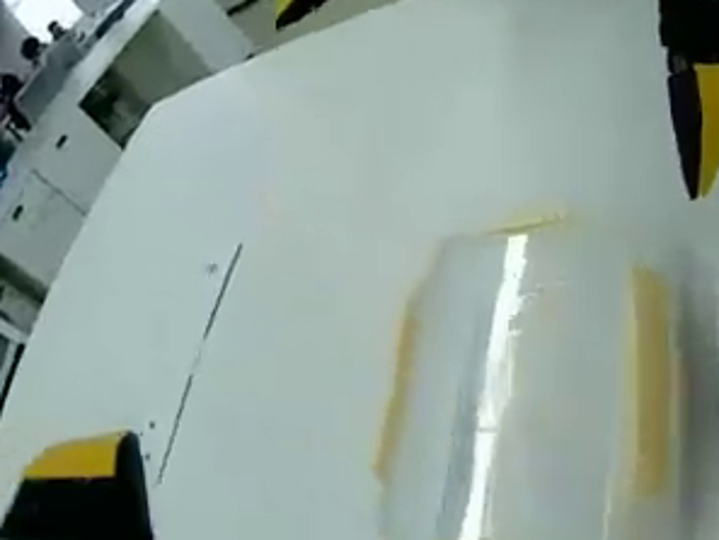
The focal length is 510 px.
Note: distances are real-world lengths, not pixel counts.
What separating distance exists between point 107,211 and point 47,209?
1465 millimetres

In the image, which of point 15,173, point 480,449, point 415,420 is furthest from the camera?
point 15,173

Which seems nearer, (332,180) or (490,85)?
(490,85)

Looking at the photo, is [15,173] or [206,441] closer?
[206,441]

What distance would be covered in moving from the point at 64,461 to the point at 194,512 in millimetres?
402

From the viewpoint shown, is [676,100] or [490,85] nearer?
[676,100]

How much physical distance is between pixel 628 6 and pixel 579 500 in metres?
0.494

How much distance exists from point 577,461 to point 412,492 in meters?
0.115

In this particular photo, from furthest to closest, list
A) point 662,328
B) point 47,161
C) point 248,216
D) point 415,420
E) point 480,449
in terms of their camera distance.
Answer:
point 47,161
point 248,216
point 415,420
point 480,449
point 662,328

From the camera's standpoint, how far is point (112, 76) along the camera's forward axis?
302.1cm

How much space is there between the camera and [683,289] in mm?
291

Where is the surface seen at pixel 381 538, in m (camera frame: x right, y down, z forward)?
(0.008, 0.192, 0.328)

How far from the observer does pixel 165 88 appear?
3.018 metres

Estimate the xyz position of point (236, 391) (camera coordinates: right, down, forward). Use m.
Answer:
(-0.122, 0.119, 0.480)

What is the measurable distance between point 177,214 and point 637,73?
642 millimetres

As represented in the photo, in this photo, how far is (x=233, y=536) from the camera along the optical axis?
0.395m

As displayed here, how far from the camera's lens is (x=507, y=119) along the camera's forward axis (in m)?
0.464

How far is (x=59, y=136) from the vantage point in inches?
82.52

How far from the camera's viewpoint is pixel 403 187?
1.622 feet

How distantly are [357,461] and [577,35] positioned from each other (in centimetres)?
47.1

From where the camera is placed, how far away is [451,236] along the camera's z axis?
430 millimetres

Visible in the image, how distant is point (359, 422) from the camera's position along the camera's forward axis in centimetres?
38.7

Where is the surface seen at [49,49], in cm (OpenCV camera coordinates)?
(-262.9, -164.6, 334.1)
